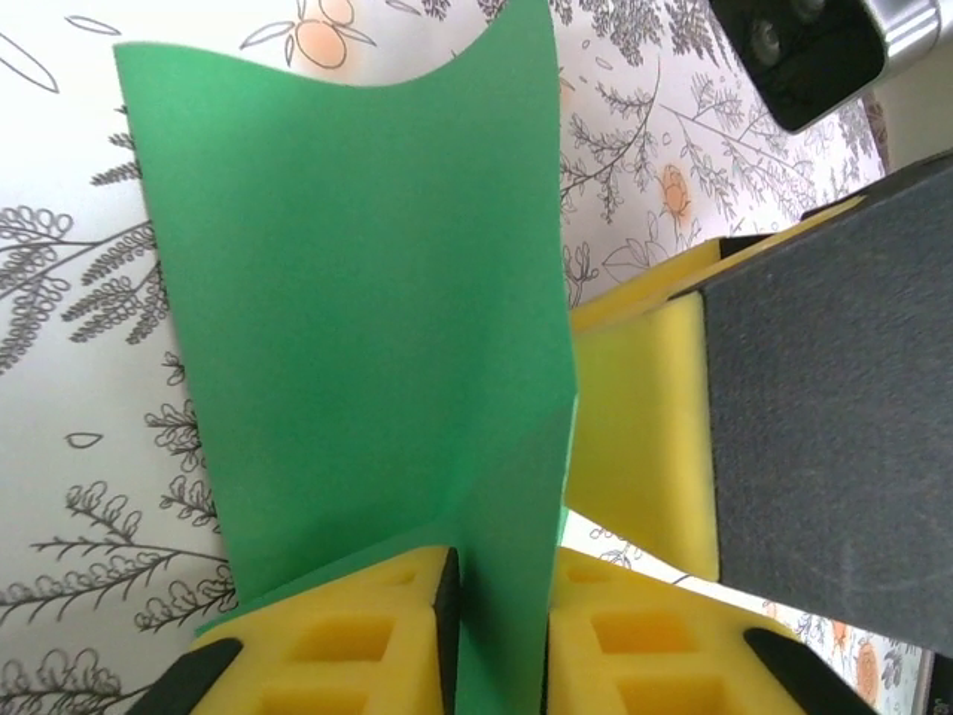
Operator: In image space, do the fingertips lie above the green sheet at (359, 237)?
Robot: no
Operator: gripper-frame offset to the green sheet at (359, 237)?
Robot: left 2.6 centimetres; up 4.4 centimetres; forward 4.1 centimetres
